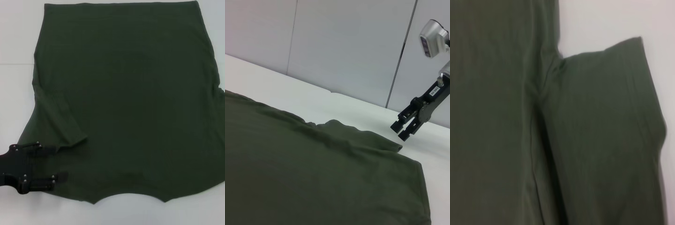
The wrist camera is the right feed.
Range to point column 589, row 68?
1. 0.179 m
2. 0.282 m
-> 2.
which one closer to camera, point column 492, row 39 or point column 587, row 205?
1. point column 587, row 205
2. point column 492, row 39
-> 1.
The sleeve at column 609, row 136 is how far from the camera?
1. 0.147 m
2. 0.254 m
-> 2.
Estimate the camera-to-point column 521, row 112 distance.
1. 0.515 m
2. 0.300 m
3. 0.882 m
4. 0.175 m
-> 2.
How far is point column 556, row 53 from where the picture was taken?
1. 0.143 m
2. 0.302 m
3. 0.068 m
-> 2.
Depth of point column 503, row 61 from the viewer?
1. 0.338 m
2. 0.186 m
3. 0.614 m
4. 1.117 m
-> 1.
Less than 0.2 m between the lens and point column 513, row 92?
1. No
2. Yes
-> 1.
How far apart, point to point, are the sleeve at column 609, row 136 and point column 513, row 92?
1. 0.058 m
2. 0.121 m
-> 2.
